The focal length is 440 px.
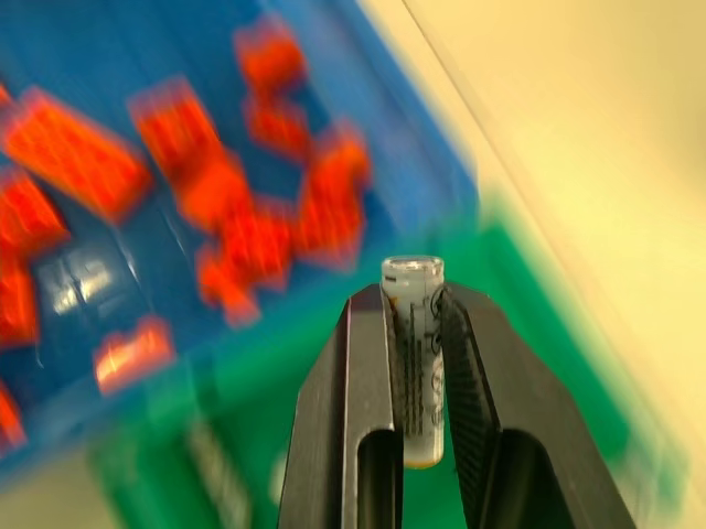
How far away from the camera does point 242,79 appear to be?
9.25 inches

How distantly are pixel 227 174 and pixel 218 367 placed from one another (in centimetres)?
10.1

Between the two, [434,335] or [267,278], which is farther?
[267,278]

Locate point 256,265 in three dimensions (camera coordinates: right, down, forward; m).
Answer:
(-0.042, 0.000, 0.204)

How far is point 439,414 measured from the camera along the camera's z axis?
9.9cm

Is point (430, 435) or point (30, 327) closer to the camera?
point (430, 435)

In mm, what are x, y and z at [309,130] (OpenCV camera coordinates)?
(-20, -71, 231)

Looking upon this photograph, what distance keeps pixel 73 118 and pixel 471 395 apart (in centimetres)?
22.9

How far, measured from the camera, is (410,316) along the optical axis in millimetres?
92

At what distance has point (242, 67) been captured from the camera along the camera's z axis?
235 mm

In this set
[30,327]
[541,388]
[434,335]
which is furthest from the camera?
[30,327]

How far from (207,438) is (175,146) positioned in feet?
0.449

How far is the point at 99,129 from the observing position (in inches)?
8.62

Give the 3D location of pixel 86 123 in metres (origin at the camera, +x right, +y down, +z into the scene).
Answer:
(-0.132, -0.071, 0.218)

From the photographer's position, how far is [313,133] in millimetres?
230

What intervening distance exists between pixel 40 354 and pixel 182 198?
0.307 ft

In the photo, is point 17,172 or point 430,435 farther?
point 17,172

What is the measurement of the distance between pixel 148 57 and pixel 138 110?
34mm

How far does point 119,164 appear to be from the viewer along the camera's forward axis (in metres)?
0.207

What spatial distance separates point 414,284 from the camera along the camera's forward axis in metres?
0.091

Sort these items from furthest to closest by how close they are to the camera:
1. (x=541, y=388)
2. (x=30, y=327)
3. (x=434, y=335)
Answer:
(x=30, y=327)
(x=434, y=335)
(x=541, y=388)

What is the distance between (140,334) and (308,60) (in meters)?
0.165

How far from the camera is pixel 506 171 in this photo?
239 mm
